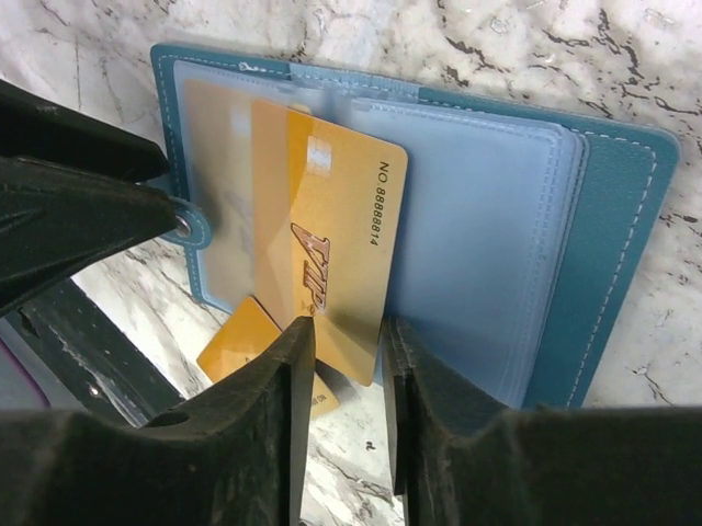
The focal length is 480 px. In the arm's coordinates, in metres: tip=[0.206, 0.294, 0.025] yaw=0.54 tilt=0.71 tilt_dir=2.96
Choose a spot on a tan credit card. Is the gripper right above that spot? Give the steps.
Tan credit card: pixel (335, 219)
Where the gripper would land: (353, 322)
Offset right in the picture ~ -0.005 m
Offset up in the picture ~ 0.033 m
Picture right, in the arm's axes = (cos(yaw), sin(yaw)) = (cos(0.54), sin(0.54)) = (0.858, 0.514)
Picture up, in the arm's axes = (-sin(yaw), cos(yaw)) = (-0.514, 0.858)
Move = offset right * picture right + offset up * picture up = -0.005 * (0.858, 0.514) + 0.033 * (-0.514, 0.858) = (-0.021, 0.026) m
Goal = tip + move = (0.206, 0.294) + (-0.021, 0.026) = (0.185, 0.320) m
Length of the move = sqrt((-0.021)**2 + 0.026**2) = 0.033 m
Lined up (within 0.02 m)? 0.033 >= 0.02, so no
